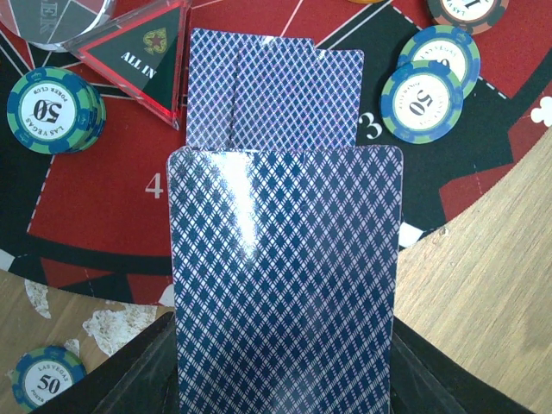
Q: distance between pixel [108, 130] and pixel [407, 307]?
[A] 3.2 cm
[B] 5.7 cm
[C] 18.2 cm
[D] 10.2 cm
C
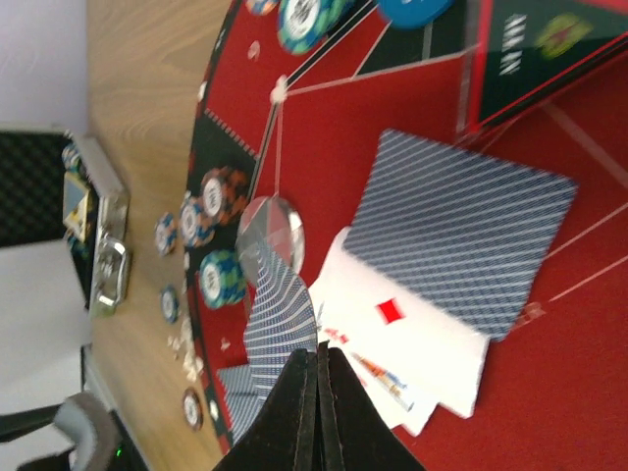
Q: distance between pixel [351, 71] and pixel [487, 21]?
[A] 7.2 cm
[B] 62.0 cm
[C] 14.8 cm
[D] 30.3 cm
A
